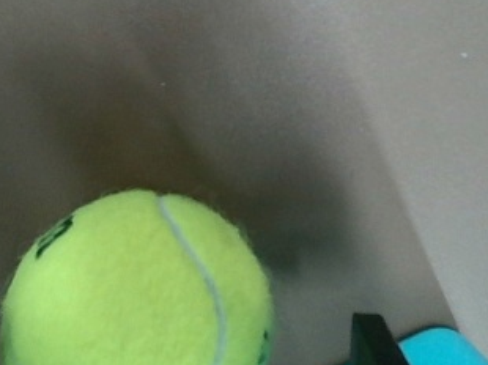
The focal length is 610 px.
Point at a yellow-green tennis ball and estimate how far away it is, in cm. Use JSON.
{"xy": [139, 309], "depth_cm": 12.8}
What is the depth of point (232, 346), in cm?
13.1
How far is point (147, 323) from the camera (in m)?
0.13
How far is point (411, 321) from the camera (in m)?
0.20
